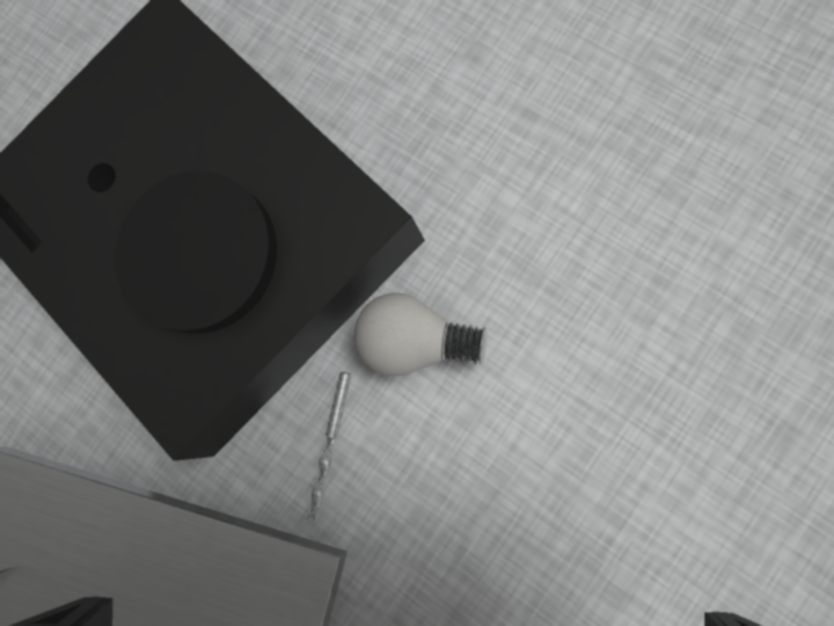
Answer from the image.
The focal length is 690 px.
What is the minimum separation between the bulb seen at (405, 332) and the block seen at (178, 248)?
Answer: 6 millimeters
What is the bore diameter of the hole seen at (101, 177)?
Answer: 11 millimeters
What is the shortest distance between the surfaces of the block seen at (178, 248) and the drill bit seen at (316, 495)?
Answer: 13 millimeters
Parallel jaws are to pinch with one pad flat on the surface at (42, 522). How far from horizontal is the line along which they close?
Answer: 90 degrees
